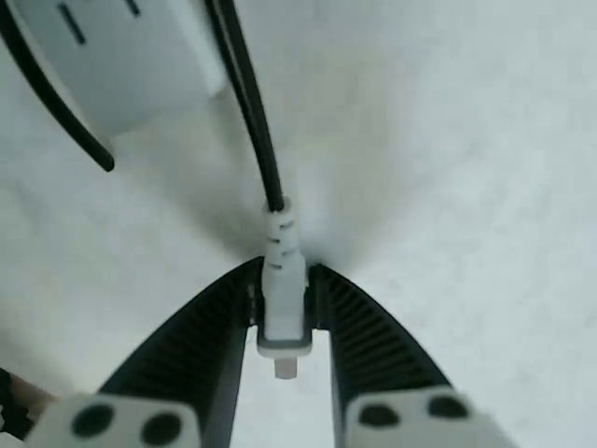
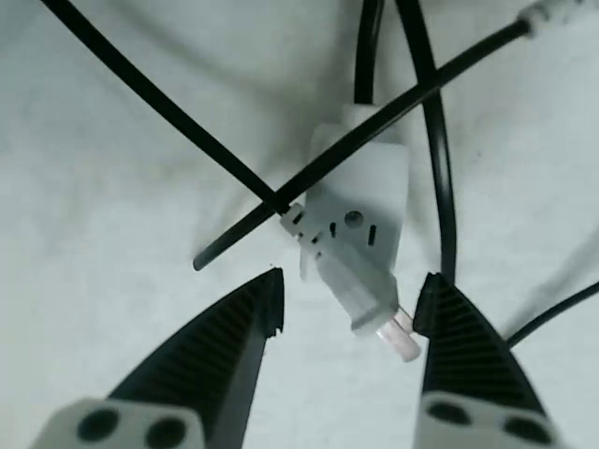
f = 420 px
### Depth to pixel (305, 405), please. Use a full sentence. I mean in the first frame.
Along the camera's viewing axis, pixel (305, 405) is 15.9 cm out.

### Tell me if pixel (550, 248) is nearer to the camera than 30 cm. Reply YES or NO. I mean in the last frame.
YES

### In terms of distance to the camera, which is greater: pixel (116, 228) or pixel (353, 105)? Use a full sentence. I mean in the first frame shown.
In terms of distance to the camera, between pixel (116, 228) and pixel (353, 105) the larger belongs to pixel (116, 228).

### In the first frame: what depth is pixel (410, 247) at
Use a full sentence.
Seen from the camera, pixel (410, 247) lies at a depth of 11.4 cm.

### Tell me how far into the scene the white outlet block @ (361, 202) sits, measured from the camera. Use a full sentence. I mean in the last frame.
The camera sees the white outlet block @ (361, 202) at a depth of 13.2 cm.

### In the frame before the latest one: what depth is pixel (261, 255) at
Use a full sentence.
The distance from the camera to pixel (261, 255) is 12.5 cm.

